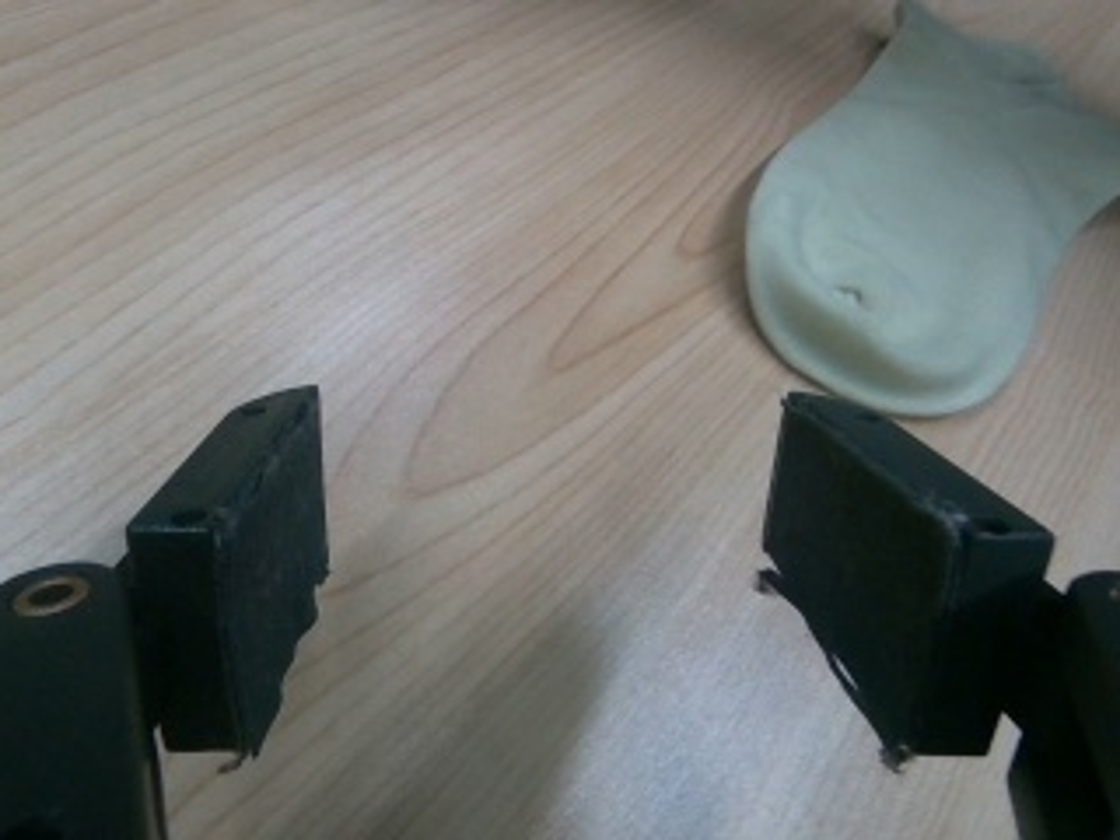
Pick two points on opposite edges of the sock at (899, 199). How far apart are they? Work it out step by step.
Real size: about 7.5 cm
Opposite edges: (808, 130), (1042, 307)
Size in pixels = sqrt((1042 - 808)^2 + (307 - 130)^2) = 293 px
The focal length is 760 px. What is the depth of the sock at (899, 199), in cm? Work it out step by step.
Distance from the camera = focal length * real size / size in pixels = 760 * 7.5 / 293 = 19.5 cm
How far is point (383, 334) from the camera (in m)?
0.139
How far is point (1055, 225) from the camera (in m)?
0.213
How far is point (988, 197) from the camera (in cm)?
21.0
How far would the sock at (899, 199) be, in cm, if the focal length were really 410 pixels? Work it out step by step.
Distance from the camera = focal length * real size / size in pixels = 410 * 7.5 / 293 = 10.5 cm
